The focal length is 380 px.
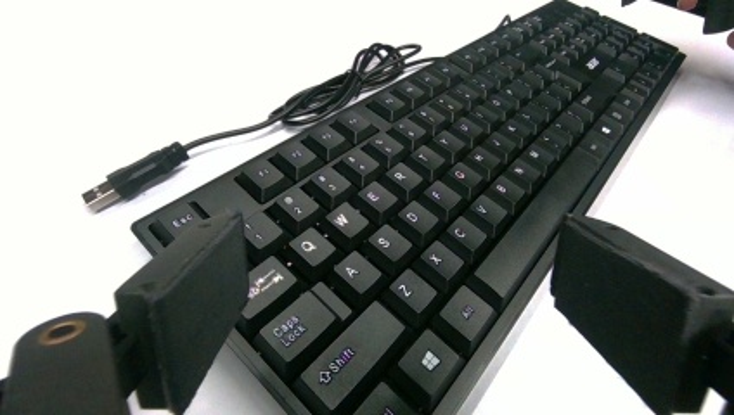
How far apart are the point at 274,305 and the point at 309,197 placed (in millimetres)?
48

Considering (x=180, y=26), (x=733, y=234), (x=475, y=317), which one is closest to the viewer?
(x=475, y=317)

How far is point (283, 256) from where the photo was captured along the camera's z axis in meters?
0.144

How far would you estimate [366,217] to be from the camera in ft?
0.531

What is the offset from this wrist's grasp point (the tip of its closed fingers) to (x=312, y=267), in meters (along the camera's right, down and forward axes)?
(-0.030, 0.014, 0.024)

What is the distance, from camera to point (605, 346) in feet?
0.239

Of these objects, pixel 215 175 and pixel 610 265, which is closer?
pixel 610 265

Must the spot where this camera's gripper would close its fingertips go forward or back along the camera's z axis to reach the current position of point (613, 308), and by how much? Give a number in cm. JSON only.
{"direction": "back", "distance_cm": 4.3}

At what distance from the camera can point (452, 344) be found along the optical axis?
0.133m

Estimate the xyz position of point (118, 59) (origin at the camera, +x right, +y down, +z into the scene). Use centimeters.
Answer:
(-15.9, -9.5, 23.8)

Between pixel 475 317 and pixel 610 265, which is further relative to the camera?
pixel 475 317

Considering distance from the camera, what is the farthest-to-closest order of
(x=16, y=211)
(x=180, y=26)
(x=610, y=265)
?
(x=180, y=26) > (x=16, y=211) > (x=610, y=265)

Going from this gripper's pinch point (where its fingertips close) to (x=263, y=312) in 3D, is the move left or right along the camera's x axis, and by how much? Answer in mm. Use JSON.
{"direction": "left", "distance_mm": 44}

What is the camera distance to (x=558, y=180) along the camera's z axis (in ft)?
0.629

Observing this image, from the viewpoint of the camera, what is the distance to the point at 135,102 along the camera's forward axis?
213 mm

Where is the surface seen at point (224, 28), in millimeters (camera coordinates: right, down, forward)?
(-109, -136, 284)

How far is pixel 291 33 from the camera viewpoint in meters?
0.291

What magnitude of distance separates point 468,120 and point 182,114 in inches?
6.33

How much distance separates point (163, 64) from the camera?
0.241 metres

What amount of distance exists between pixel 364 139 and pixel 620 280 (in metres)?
0.140

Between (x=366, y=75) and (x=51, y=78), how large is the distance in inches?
7.27

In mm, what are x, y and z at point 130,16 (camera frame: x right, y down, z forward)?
(-175, -142, 276)

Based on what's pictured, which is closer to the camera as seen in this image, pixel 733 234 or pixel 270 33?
pixel 733 234

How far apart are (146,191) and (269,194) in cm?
6.3

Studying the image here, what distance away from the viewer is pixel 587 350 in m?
0.151

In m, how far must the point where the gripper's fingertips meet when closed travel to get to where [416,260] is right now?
0.040

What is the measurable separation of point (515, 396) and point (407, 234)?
72 millimetres
